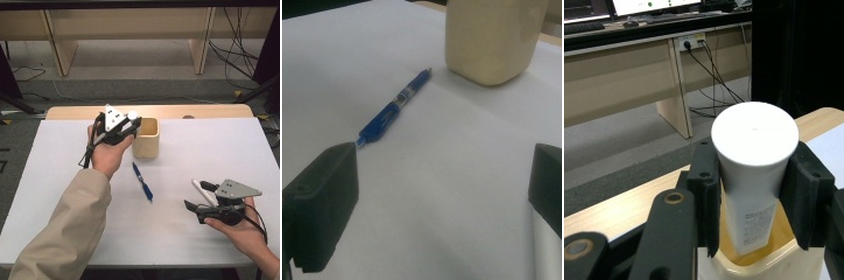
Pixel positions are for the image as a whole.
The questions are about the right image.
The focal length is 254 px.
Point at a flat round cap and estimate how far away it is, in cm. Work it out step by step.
Pixel: (754, 133)
Endpoints: (711, 133), (797, 133)
Apparent size = 797 - 711 = 86 px
Real size ~ 2.9 cm
Depth = focal length * real size / apparent size = 254 * 2.9 / 86 = 8.6 cm
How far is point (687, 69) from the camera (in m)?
1.60
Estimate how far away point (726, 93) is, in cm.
201.0
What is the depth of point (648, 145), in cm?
182.9
